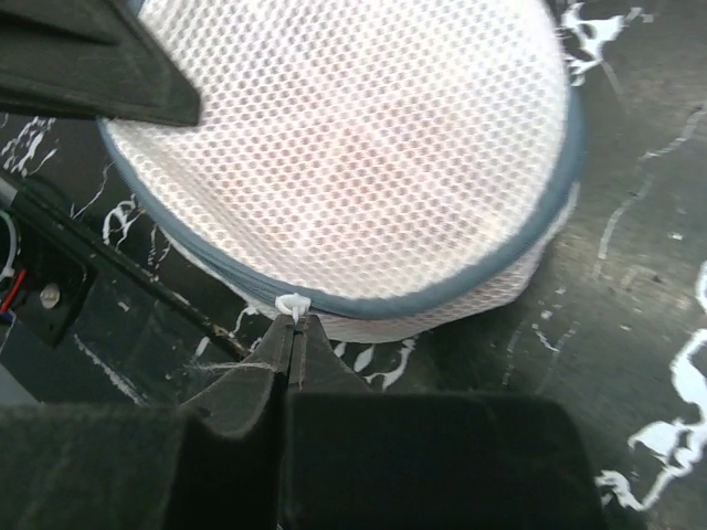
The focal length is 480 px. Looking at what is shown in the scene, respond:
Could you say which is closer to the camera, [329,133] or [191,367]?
[329,133]

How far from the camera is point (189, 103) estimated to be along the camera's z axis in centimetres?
16.3

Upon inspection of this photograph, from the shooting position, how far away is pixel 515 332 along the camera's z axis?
243 millimetres

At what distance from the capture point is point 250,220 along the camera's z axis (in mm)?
157

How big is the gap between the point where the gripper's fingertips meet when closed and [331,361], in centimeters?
4.8

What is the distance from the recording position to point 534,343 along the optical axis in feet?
0.785

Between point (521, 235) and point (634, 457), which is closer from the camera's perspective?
point (521, 235)

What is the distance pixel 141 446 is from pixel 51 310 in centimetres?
38.9

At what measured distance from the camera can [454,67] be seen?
0.161 m

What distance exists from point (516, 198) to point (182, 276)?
0.760 feet

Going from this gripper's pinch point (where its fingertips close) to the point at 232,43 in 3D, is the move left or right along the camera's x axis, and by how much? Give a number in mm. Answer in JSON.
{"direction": "left", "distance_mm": 25}

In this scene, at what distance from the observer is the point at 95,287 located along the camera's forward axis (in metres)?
0.347

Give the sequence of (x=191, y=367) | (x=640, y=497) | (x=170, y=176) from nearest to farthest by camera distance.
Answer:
(x=170, y=176), (x=640, y=497), (x=191, y=367)

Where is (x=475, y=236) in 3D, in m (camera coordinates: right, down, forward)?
(0.039, -0.009, 0.159)

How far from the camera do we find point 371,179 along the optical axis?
0.159 metres

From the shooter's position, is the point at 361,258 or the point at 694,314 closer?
the point at 361,258

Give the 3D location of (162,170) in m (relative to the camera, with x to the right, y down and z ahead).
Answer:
(-0.064, -0.032, 0.156)

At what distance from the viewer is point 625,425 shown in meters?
0.222

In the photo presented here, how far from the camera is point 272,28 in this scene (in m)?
0.166

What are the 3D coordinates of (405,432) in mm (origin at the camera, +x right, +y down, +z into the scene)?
(3, 11, 32)

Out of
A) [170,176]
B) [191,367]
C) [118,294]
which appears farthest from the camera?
[118,294]

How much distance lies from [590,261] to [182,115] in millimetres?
194

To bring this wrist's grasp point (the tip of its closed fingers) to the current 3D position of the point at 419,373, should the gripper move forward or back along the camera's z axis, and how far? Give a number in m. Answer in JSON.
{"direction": "forward", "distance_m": 0.108}

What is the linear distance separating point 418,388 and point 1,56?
225mm

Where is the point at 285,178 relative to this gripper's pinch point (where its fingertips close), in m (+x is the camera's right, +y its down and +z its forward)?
(-0.005, -0.048, 0.012)

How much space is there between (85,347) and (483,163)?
31.2 centimetres

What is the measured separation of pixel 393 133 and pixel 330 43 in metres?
0.038
